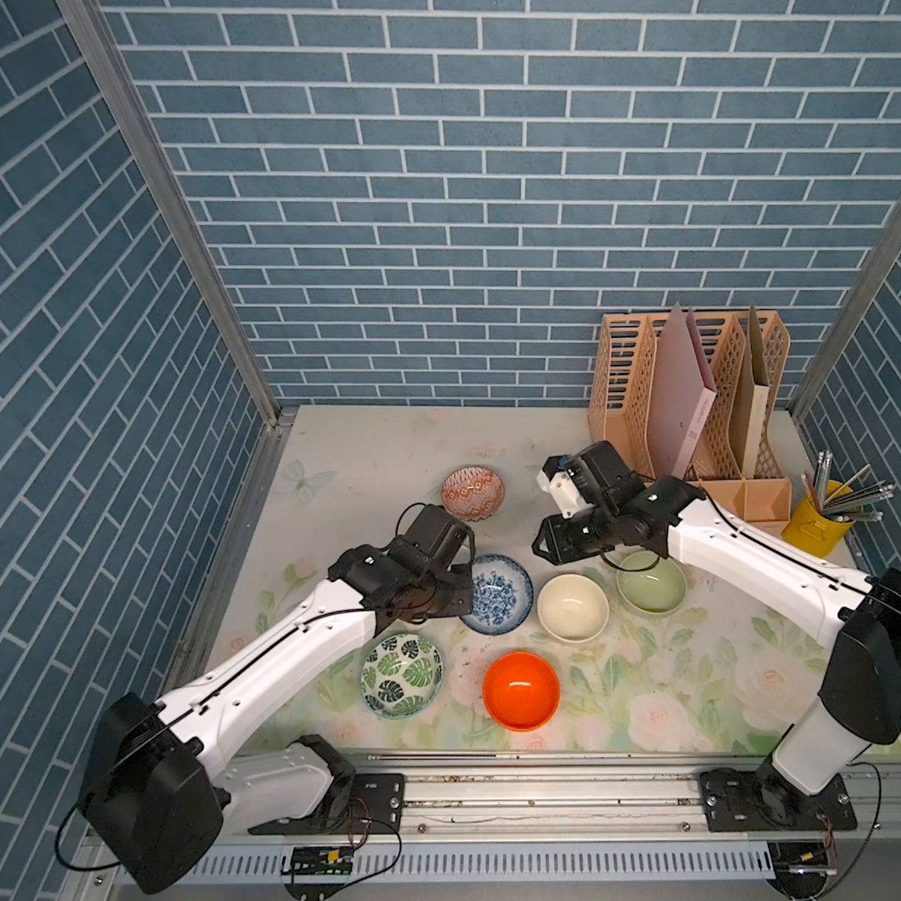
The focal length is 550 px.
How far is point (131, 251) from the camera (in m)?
0.820
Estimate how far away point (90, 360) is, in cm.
73.5
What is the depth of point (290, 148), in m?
0.846
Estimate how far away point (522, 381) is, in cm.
121.9
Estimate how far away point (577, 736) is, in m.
0.813
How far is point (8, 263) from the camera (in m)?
0.613
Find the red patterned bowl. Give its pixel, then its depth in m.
(472, 493), 1.078 m
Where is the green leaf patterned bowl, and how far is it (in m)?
(401, 673), 0.860 m
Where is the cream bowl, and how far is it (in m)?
(573, 609), 0.925 m
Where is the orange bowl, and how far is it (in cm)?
(521, 690), 82.6 cm
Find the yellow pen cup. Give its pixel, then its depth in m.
(812, 531), 0.951 m
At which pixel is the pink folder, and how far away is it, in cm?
(678, 425), 94.3 cm
